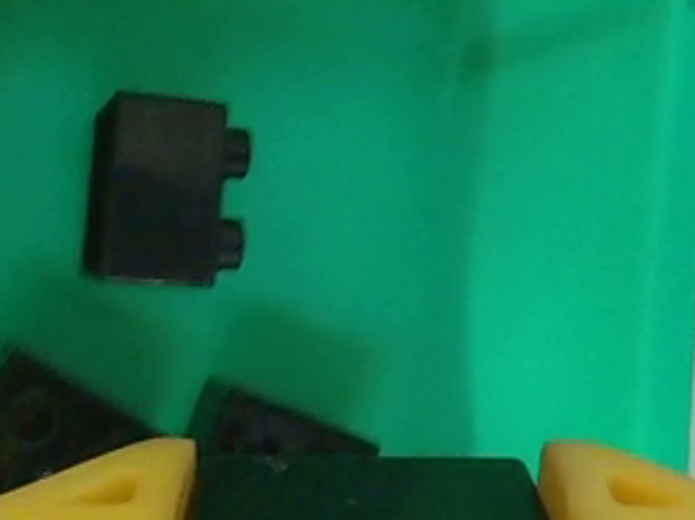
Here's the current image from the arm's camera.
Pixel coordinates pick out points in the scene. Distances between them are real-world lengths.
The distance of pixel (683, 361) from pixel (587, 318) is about 1.7 centimeters.
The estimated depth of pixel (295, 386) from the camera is 20.6 centimeters.
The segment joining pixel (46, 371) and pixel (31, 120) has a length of 4.9 centimeters.
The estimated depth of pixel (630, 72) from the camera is 15.4 centimeters.
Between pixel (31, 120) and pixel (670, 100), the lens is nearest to pixel (670, 100).
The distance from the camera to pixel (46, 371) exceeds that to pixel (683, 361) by 2.4 centimeters.
